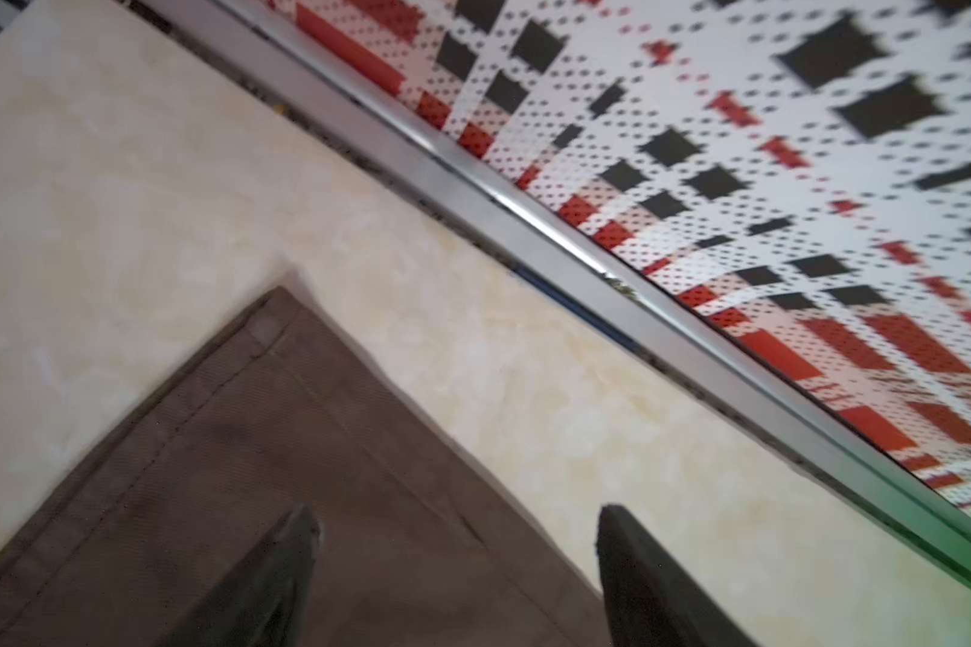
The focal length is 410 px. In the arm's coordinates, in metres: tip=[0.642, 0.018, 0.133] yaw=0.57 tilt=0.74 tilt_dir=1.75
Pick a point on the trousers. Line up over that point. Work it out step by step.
Trousers: pixel (220, 473)
Going straight down, the gripper lands at: (379, 457)
Error right in the picture ≈ -0.070 m
Error up in the picture ≈ -0.003 m
Picture right, in the arm's axes = (cos(yaw), sin(yaw)) = (cos(0.57), sin(0.57)) = (0.842, 0.540)
Picture up, in the arm's axes = (-sin(yaw), cos(yaw)) = (-0.540, 0.842)
Move = error right × picture right + error up × picture up = -0.070 × (0.842, 0.540) + (-0.003) × (-0.540, 0.842) = (-0.057, -0.040) m
Goal = tip + move = (0.642, 0.018) + (-0.057, -0.040) = (0.585, -0.022) m
Length of the move = √((-0.057)² + (-0.040)²) = 0.070 m
Lined up already (within 0.02 m)? 0.070 ≥ 0.02, so no
